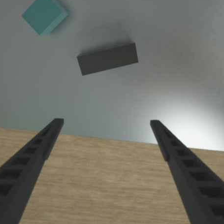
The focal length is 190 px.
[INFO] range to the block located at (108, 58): 30.1cm.
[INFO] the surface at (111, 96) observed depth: 36.0cm.
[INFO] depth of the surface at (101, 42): 32.0cm.
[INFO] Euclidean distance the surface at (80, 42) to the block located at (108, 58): 6.0cm.
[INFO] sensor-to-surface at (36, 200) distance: 170.4cm.
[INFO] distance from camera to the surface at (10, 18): 30.1cm.
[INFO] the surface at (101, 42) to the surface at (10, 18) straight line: 14.9cm.
